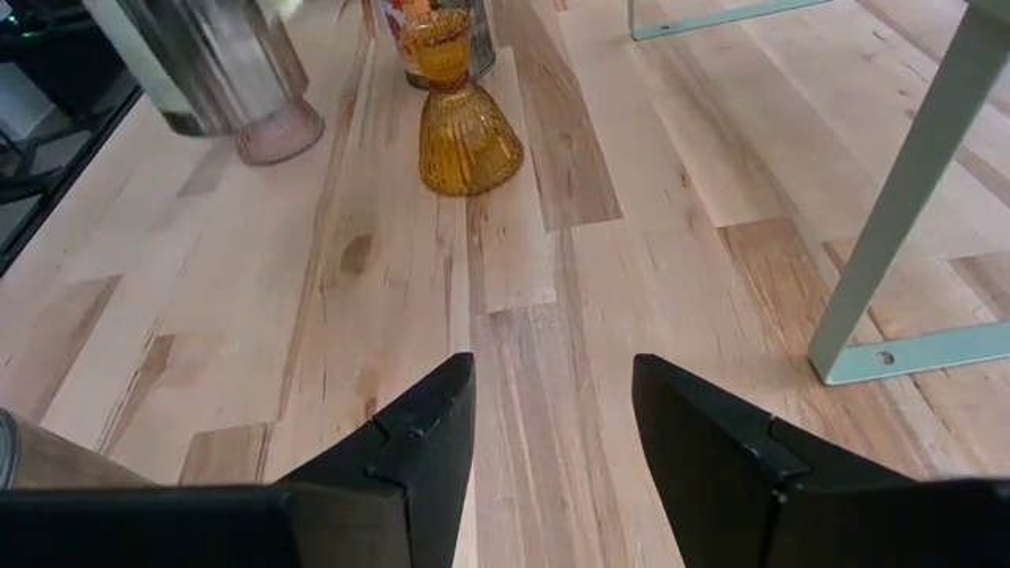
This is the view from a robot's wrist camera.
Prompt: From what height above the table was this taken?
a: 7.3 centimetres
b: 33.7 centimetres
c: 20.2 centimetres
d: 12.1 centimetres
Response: c

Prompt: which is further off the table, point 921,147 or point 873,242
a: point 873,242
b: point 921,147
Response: b

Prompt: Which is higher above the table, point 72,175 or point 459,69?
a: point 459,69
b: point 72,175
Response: a

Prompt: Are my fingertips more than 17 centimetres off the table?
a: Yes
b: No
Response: b

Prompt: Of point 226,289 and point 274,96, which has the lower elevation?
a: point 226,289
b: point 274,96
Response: a

